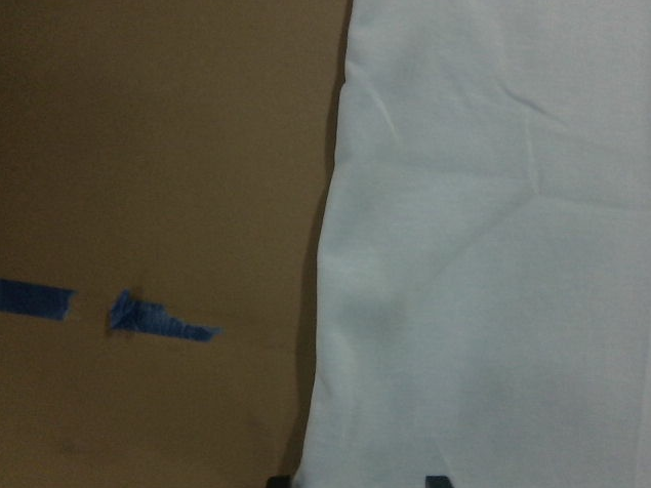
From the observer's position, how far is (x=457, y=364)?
17.6cm

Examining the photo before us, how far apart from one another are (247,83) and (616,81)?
0.153m

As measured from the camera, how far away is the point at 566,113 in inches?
7.63

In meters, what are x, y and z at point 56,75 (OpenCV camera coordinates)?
(-0.092, -0.058, 0.163)

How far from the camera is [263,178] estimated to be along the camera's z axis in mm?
171

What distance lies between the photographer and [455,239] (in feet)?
0.594

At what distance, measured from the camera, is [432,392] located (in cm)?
17.3

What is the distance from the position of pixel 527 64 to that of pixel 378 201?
0.086m

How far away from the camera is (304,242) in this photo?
171 millimetres

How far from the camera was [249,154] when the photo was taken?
0.171m

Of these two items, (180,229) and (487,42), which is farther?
(487,42)

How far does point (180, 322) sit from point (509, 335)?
0.395 ft

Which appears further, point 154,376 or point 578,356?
point 578,356

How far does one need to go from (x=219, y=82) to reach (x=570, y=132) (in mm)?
139

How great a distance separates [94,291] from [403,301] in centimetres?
10.6

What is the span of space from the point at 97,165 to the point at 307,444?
119 millimetres

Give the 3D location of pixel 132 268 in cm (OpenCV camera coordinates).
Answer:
(-6.5, 0.8, 16.0)

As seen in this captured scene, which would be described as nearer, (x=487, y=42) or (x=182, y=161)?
(x=182, y=161)

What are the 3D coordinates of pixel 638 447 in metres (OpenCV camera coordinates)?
(0.122, 0.080, 0.184)

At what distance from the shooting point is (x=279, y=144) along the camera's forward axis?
173 mm

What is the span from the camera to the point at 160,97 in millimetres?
168
